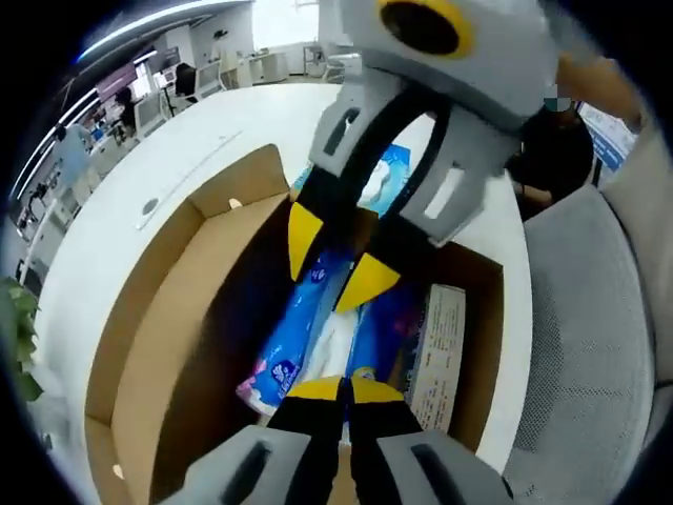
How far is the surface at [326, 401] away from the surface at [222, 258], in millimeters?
Straight line: 102 mm.
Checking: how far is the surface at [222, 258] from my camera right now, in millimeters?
The camera is 123 mm from the surface at [222, 258].
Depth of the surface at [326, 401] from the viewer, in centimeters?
That's 7.8 cm.
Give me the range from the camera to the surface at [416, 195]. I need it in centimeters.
Maybe 8.5 cm.
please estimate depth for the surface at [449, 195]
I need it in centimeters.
It's roughly 8.1 cm from the lens.
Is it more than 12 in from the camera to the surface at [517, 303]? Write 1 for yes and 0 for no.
0
